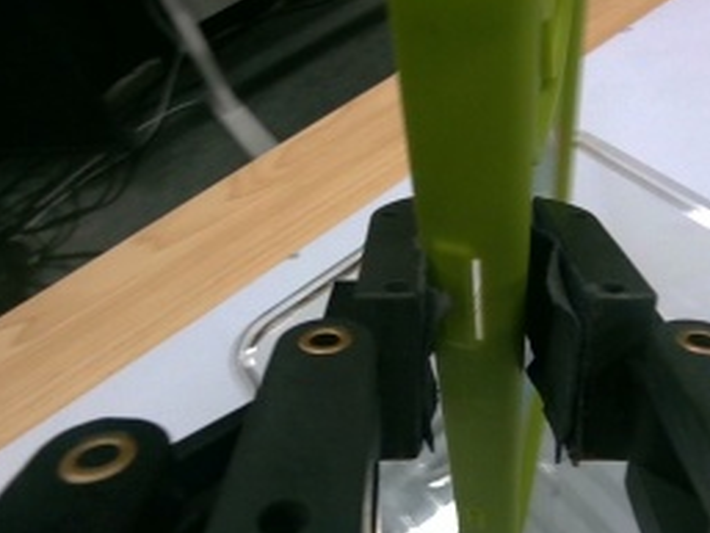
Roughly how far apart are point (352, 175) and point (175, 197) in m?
1.30

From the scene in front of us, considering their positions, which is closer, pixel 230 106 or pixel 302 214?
pixel 302 214

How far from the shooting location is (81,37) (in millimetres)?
1659

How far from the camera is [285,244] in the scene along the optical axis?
0.950 ft

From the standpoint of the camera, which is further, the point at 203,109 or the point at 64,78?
the point at 203,109

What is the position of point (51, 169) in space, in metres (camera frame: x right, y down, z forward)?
(-0.820, -0.264, 1.764)

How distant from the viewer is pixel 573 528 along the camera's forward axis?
0.500 ft

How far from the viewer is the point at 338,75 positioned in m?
1.63

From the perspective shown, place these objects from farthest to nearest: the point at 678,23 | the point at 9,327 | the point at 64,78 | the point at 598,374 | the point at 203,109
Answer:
the point at 203,109, the point at 64,78, the point at 9,327, the point at 678,23, the point at 598,374

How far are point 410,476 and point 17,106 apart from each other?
5.170 feet

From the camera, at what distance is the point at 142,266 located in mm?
311

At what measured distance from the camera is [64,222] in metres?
1.59

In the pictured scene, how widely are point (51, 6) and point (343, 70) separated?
67.4 centimetres

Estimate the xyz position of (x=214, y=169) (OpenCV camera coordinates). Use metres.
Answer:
(-0.343, -0.241, 1.557)

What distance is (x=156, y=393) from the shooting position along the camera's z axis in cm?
23.1

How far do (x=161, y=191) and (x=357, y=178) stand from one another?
1.35m

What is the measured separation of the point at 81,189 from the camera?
1664mm

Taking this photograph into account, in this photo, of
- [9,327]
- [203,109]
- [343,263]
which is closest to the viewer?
[343,263]

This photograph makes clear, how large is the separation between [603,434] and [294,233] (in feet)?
0.74

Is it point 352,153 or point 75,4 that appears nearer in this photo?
point 352,153

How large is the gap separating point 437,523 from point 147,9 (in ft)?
5.16

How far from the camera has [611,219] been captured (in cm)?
21.6

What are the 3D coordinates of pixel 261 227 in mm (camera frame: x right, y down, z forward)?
(-45, -19, 303)
